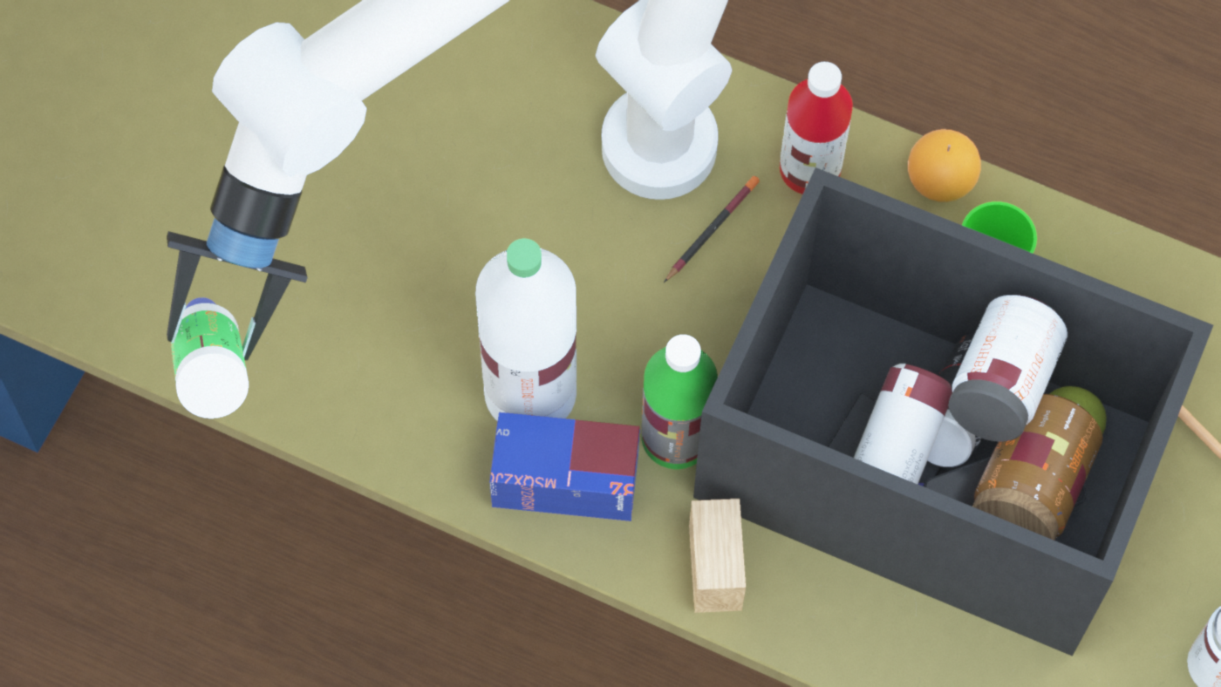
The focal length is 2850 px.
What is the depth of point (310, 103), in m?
2.301
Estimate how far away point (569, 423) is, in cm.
263.6
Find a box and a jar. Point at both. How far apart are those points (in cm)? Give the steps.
Box: pixel (564, 466), depth ~ 261.9 cm
Jar: pixel (905, 422), depth ~ 254.4 cm
Offset across the image ~ 30.8 cm
Depth offset = 261.9 - 254.4 = 7.5 cm
Straight-line distance = sqrt(offset across the image**2 + depth offset**2) = sqrt(30.8**2 + 7.5**2) = 31.7 cm
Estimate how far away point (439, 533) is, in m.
3.629
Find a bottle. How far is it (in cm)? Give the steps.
Pixel: (815, 126)
Edges: (785, 123), (848, 133)
Size in the image = sqrt((848 - 785)**2 + (133 - 123)**2) = 64 px
Physical size ~ 6.0 cm
Depth = focal length * physical size / size in the image = 2850 * 6.0 / 64 = 267.2 cm
